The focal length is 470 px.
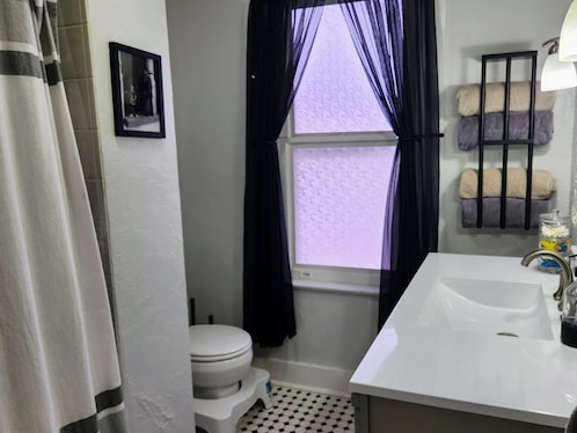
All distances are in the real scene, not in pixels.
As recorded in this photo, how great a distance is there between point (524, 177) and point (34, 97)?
6.02ft

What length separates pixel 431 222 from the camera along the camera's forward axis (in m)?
2.18

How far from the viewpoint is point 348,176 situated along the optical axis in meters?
2.44

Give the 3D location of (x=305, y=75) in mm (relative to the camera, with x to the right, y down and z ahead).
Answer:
(91, -738, 2440)

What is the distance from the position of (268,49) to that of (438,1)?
855 millimetres

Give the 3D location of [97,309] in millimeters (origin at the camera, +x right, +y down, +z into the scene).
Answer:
(-500, 246, 1256)

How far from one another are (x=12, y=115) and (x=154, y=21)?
29.3 inches

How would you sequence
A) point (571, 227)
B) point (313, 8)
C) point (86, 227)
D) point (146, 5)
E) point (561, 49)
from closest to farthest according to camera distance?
point (561, 49)
point (86, 227)
point (146, 5)
point (571, 227)
point (313, 8)

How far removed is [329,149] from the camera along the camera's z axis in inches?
97.0

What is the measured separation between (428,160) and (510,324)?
0.91 m

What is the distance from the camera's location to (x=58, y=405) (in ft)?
3.74

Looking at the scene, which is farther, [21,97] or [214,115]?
[214,115]

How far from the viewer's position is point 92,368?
1251 mm

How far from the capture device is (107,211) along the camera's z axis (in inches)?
56.4

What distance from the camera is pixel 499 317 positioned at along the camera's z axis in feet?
5.16

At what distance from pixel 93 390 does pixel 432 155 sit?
1.67m

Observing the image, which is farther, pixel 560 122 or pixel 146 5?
pixel 560 122

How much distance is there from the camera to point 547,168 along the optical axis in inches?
77.8

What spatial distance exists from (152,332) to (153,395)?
23cm

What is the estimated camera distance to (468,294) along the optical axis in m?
1.68

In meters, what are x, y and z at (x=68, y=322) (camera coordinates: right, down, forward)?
(-0.52, 0.25, 1.13)

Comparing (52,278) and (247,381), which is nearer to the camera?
(52,278)

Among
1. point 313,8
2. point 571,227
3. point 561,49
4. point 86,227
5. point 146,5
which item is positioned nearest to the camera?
point 561,49
